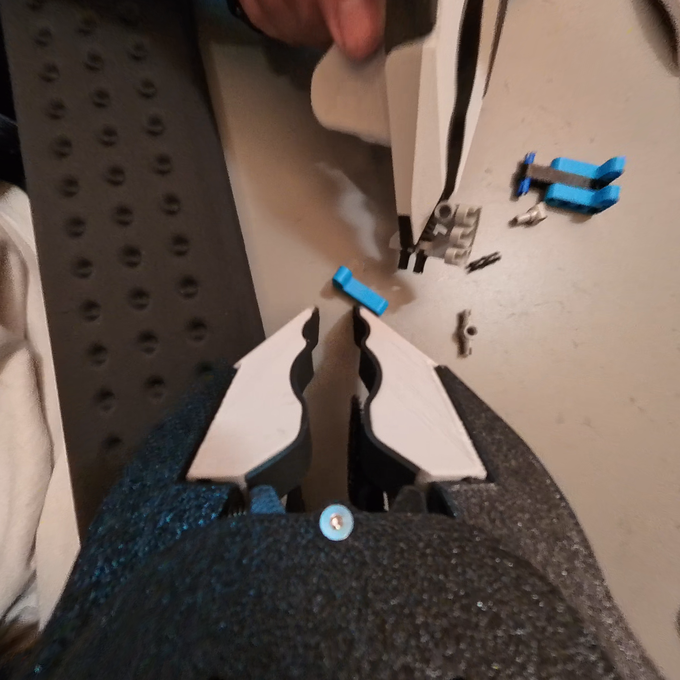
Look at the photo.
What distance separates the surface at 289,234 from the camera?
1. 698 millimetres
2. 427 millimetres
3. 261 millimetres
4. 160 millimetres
4. 160 millimetres

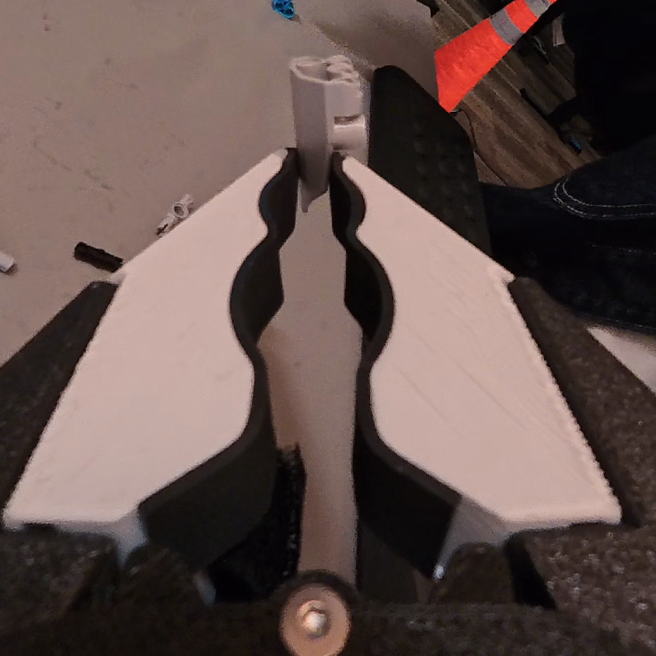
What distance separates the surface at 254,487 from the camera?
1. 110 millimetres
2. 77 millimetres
2. 77 millimetres

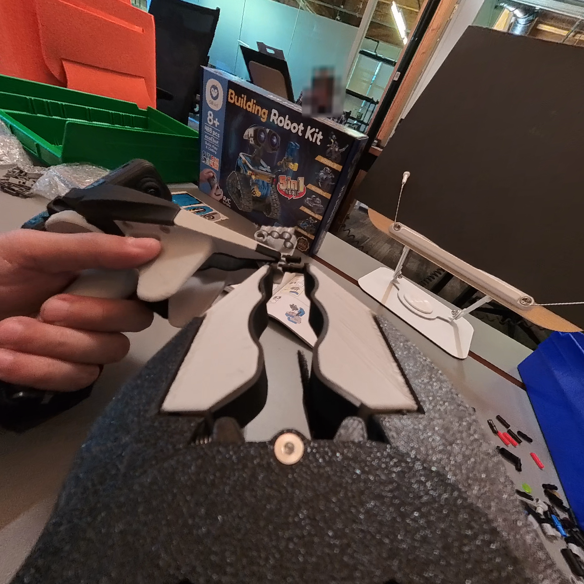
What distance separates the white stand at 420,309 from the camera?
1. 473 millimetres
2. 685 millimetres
1. 473 millimetres

